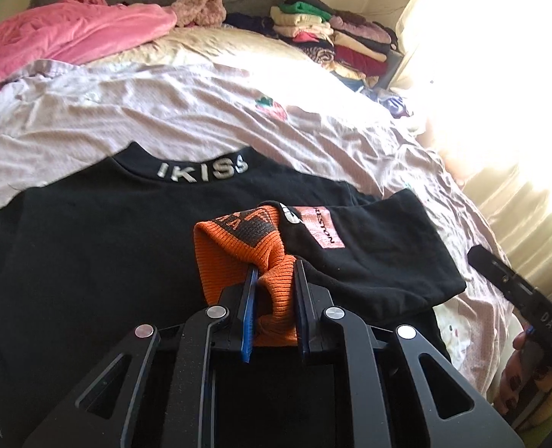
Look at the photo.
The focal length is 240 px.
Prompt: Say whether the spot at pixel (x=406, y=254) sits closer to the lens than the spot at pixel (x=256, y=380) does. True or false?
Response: False

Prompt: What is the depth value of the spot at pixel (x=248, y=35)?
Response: ~104.8 cm

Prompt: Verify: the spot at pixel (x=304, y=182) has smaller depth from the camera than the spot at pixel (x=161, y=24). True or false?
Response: True

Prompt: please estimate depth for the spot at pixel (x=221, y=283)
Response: ~12.2 cm

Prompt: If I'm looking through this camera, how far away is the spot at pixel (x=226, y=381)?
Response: ~12.0 cm

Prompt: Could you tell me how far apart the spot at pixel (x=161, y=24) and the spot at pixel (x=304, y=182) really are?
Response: ~90.2 cm

